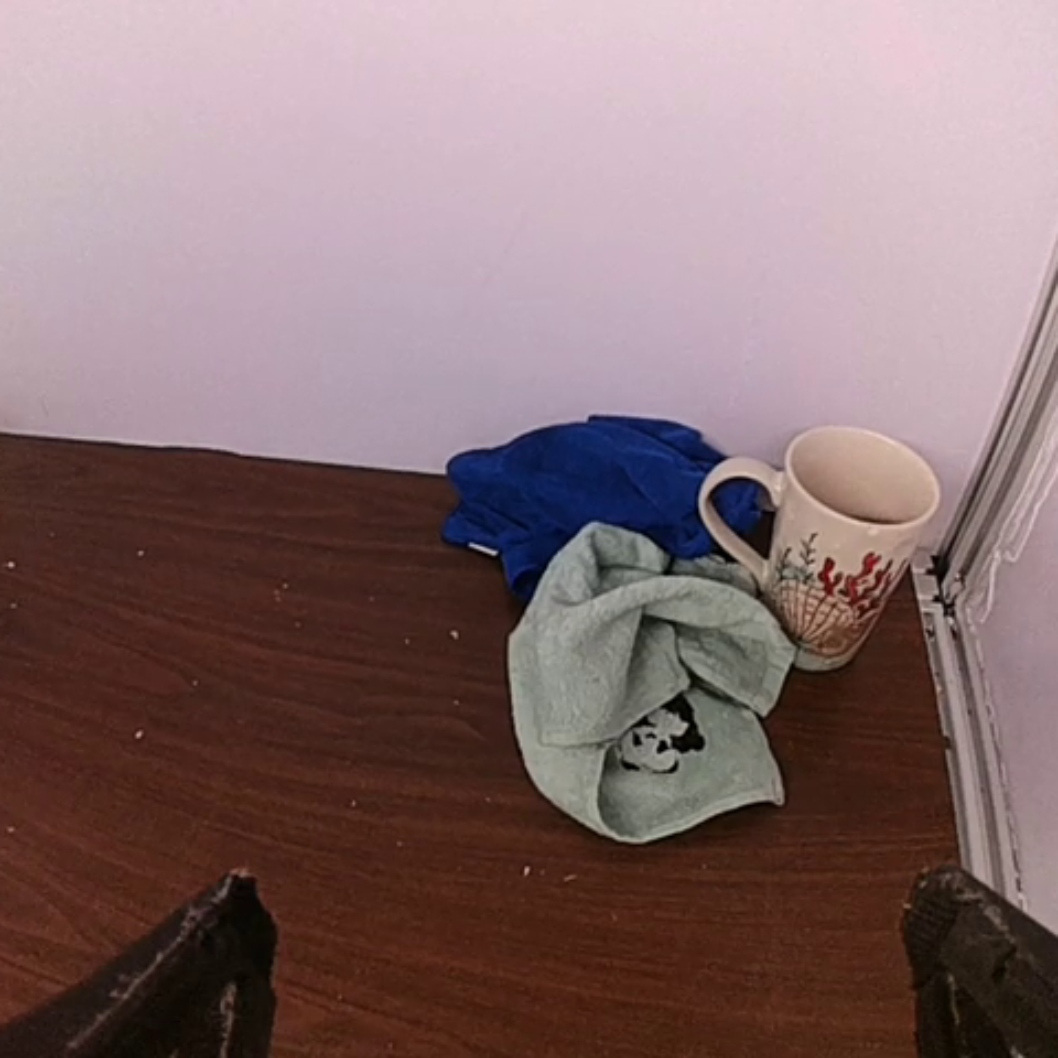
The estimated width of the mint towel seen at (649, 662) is 16.7cm.
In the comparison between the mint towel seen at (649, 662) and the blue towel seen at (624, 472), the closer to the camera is the mint towel.
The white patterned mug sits 44.2cm from the camera.
